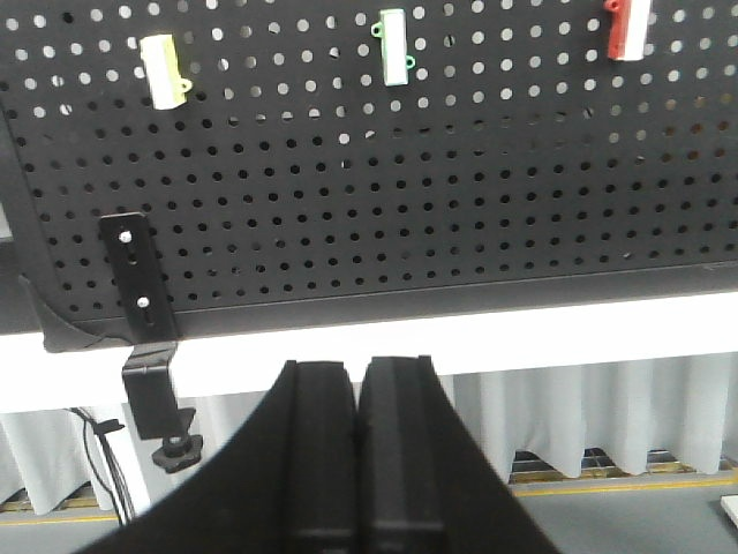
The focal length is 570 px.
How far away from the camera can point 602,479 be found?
1312 millimetres

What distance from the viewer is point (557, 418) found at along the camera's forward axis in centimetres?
127.7

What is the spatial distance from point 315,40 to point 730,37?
0.235 meters

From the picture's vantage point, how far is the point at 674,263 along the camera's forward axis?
1.227 ft

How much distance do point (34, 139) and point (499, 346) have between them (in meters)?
0.314

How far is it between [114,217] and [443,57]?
0.728 feet

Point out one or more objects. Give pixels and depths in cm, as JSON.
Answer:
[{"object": "yellow-white switch", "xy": [165, 72], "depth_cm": 31.1}]

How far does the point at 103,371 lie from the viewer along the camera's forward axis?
0.387 meters

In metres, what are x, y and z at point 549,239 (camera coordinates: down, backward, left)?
(-0.009, -0.366, -0.124)

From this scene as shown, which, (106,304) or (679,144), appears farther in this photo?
(106,304)

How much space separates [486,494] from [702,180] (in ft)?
1.150

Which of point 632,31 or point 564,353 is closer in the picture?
point 632,31

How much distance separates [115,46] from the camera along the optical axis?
12.57 inches

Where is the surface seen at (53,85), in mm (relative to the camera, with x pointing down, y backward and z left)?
(-96, -328, 173)

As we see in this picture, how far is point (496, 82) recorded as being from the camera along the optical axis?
32.8 centimetres

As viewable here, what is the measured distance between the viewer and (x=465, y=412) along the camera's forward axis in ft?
4.156

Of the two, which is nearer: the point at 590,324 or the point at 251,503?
the point at 251,503

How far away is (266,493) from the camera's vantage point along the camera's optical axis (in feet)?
0.235
